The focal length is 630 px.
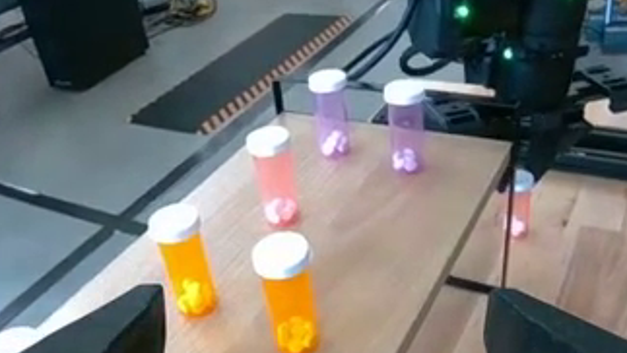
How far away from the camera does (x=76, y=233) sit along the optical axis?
2.21 m

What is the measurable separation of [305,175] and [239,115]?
8.074 feet

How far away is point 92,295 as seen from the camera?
37.6 cm

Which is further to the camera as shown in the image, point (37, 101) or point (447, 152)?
point (37, 101)

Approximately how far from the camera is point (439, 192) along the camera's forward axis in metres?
0.42

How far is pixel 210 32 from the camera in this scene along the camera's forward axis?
389.5cm

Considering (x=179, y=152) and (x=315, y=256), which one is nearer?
(x=315, y=256)

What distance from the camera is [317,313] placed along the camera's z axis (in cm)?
33.6

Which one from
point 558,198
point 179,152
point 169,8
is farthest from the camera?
point 169,8

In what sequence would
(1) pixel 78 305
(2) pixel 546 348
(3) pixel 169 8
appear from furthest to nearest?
(3) pixel 169 8 > (1) pixel 78 305 > (2) pixel 546 348

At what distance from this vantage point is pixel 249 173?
0.47 meters

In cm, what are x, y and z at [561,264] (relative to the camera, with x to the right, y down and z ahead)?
(22.0, 7.9, 56.6)

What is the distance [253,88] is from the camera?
3.12 meters

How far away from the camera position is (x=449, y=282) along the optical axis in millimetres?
562

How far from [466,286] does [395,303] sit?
239 mm

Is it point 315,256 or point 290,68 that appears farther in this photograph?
point 290,68

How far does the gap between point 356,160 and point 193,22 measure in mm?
3831

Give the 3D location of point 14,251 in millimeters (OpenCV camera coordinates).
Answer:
(-1056, 263, 2153)

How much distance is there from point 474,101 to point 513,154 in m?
0.06

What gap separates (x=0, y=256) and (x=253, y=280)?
6.779ft

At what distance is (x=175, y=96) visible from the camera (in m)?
3.16

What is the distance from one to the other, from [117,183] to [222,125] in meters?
0.57

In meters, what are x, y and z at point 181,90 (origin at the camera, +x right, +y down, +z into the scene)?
(-0.676, -0.439, 3.205)
